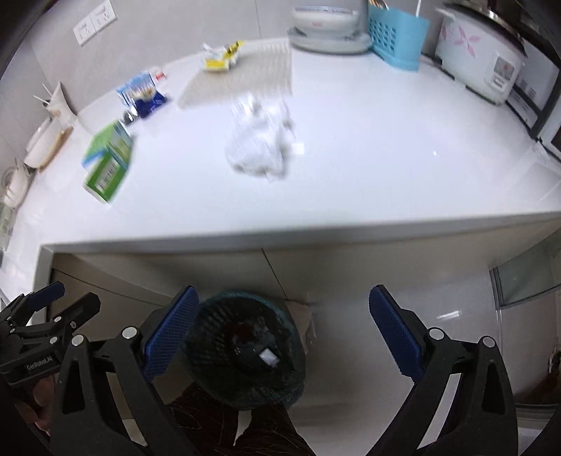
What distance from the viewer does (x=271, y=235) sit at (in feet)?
0.578

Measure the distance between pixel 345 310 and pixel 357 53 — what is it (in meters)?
0.942

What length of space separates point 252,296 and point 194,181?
1.078ft

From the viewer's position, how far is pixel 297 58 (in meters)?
0.318

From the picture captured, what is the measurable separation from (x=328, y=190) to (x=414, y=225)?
0.276 ft

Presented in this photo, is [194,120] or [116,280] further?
[116,280]

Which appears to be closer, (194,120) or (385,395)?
(194,120)

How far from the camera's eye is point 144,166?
8.51 inches

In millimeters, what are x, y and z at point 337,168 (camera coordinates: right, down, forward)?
(48, -56, 190)

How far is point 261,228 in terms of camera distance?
0.556 feet

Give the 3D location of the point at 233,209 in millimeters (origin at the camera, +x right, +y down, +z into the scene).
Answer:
(-44, -17, 178)

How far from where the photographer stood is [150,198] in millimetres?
193

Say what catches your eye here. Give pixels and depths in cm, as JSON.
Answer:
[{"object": "carton", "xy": [106, 161], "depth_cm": 18.0}, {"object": "tissue", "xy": [261, 140], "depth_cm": 15.9}]

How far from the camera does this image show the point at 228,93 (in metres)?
0.268

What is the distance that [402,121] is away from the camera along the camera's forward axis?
220 mm

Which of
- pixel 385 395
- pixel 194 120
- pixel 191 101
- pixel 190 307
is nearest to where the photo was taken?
pixel 190 307

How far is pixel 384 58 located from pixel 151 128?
46.4 centimetres

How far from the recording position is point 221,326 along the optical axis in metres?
0.549
